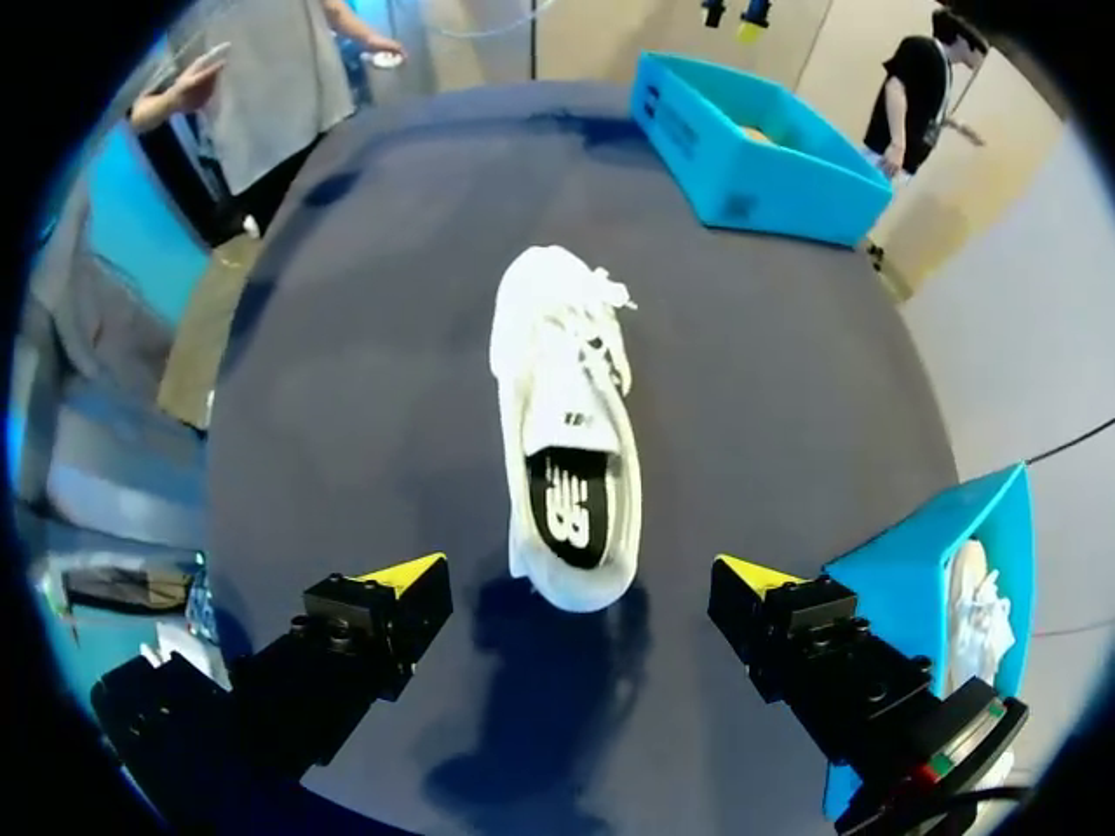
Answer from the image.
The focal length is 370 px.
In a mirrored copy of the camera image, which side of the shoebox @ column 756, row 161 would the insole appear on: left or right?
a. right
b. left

a

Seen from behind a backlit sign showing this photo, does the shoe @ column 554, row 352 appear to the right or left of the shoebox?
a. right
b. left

a

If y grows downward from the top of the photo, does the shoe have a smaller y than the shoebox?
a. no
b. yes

a

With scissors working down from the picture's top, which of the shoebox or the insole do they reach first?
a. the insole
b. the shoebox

b

